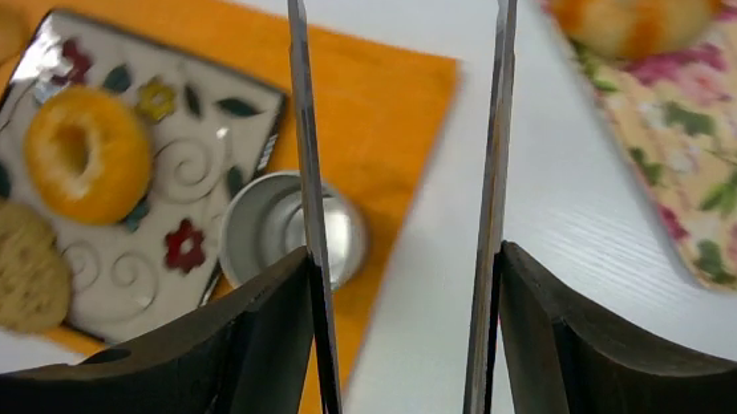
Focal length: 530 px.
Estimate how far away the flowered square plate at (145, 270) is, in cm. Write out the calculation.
Physical size ≈ 17.8 cm
Edge pixels: (73, 272), (169, 48)
Apparent size = √((169 − 73)² + (272 − 48)²) = 244 px
Depth = focal length × physical size ÷ apparent size = 530 × 17.8 ÷ 244 = 38.7 cm
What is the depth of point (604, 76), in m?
0.361
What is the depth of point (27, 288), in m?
0.350
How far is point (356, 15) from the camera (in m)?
0.388
